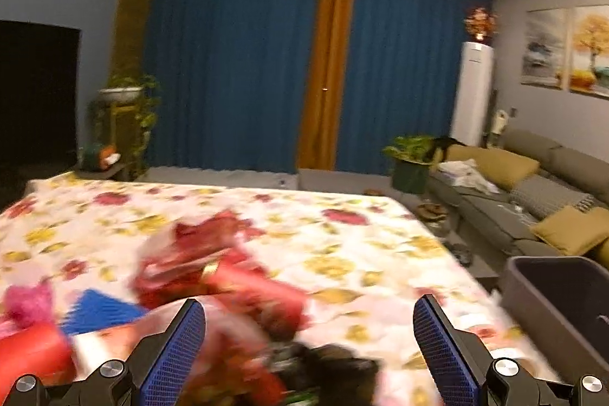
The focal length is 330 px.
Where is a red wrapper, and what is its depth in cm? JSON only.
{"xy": [275, 305], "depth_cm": 24.8}
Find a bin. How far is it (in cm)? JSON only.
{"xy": [579, 315], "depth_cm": 38.6}
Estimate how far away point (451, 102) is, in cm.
321.0
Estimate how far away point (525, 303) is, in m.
0.30
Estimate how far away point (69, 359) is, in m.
0.17
